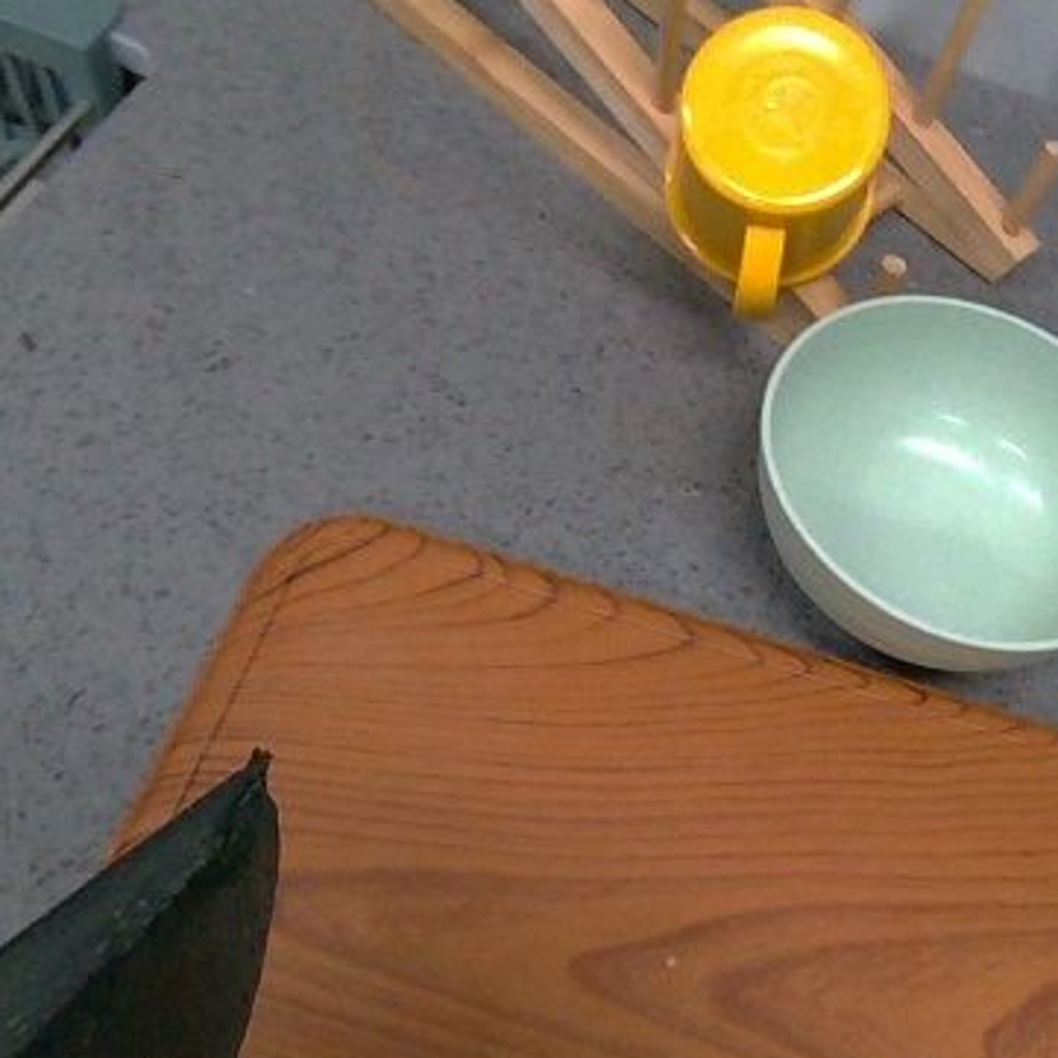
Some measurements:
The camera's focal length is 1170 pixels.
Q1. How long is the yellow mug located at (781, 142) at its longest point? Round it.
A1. 4 in.

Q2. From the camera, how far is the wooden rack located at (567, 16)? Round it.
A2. 17 in.

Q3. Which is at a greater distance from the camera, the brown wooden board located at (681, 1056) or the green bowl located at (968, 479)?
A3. The green bowl.

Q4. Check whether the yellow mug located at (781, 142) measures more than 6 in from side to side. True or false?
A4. False.

